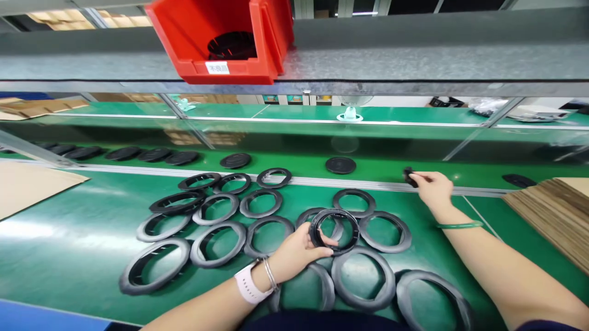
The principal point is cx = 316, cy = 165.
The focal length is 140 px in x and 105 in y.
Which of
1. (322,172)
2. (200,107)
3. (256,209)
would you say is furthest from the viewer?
(200,107)

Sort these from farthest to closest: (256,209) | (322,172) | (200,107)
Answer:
(200,107) > (322,172) > (256,209)

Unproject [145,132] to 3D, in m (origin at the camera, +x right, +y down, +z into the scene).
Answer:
(-1.890, -0.491, 1.589)

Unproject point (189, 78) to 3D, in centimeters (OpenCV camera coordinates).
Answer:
(-21.3, -19.4, 24.2)

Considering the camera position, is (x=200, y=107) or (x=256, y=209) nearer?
(x=256, y=209)

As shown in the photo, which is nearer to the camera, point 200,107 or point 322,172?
point 322,172

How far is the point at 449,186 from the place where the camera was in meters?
0.36

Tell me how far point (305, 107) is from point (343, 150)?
1.69 metres

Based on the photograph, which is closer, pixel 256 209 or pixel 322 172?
pixel 256 209

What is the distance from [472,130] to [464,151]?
237 millimetres

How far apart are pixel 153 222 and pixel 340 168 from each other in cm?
61.8

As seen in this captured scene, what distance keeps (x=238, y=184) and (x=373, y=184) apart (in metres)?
0.47

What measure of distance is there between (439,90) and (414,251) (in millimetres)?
439

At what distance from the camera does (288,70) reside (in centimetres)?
29.8

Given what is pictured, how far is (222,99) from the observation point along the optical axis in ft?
5.27

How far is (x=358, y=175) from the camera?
56.7cm

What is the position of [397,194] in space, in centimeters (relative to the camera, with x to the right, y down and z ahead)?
(25.0, 11.8, 43.9)

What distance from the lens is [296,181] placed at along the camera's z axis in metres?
0.50

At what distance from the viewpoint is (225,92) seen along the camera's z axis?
0.910 ft

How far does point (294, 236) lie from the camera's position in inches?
11.06

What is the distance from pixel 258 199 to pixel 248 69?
40.9 centimetres

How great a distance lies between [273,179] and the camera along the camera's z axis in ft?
1.67

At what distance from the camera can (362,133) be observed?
986 mm
